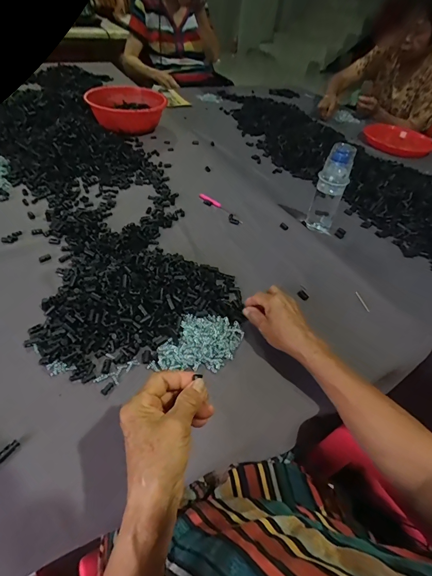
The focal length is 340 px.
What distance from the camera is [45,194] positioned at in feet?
2.351

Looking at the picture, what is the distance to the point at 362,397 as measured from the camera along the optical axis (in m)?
0.396

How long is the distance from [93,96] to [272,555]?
1124mm

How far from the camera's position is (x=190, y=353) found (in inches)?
18.16

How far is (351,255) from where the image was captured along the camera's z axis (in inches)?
27.82

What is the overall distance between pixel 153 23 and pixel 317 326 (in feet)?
5.466

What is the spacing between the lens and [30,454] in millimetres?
360

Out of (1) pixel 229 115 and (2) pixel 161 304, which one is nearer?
(2) pixel 161 304

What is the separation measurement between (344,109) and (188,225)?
1.096m

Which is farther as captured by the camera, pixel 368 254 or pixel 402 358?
pixel 368 254

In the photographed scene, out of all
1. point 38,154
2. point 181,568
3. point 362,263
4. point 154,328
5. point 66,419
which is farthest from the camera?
point 38,154

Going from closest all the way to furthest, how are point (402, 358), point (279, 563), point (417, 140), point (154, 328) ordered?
point (279, 563)
point (154, 328)
point (402, 358)
point (417, 140)

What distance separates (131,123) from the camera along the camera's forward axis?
3.113ft

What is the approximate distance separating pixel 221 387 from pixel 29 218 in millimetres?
504

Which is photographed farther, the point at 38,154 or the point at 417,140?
the point at 417,140

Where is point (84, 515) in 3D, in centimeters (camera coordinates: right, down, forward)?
(-12.8, 22.2, 32.7)

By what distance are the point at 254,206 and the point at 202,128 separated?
0.543 m

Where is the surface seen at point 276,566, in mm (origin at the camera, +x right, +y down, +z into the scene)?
(49, 227, 273)

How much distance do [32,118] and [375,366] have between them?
992mm

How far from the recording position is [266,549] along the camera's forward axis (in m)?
0.292

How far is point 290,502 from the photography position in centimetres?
43.4

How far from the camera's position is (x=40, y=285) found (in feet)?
1.743

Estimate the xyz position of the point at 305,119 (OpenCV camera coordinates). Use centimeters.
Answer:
(30.8, -58.0, 115.6)
